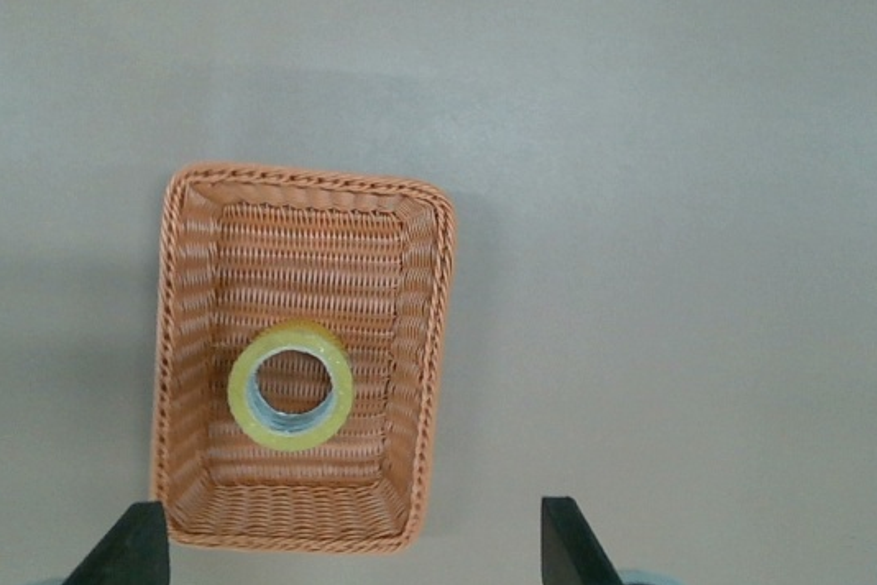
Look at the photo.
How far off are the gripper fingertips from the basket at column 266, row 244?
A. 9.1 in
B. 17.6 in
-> B
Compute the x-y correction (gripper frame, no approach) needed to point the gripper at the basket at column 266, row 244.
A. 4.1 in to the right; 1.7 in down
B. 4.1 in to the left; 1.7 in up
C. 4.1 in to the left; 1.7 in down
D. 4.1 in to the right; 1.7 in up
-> B
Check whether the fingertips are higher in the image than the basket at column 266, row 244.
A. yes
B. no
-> B
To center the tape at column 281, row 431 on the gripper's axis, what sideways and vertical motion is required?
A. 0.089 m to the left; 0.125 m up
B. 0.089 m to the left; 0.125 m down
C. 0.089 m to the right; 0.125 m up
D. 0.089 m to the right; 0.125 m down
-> B
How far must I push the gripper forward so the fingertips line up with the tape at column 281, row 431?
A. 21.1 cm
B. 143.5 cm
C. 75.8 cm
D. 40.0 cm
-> D
